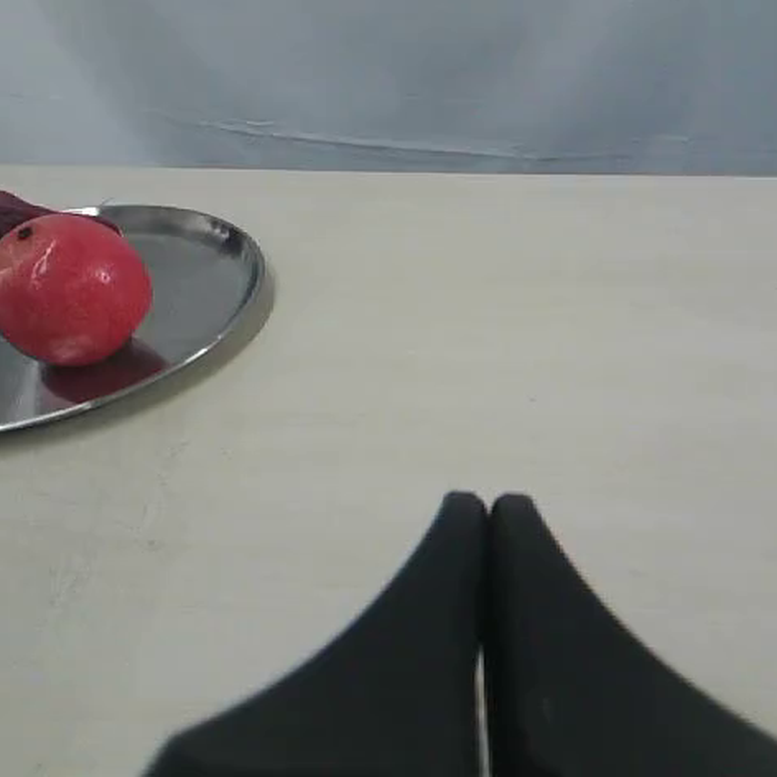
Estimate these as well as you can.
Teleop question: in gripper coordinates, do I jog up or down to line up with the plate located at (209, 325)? down
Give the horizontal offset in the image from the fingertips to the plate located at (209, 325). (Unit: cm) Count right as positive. -15.3
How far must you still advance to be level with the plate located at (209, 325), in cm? 36.4
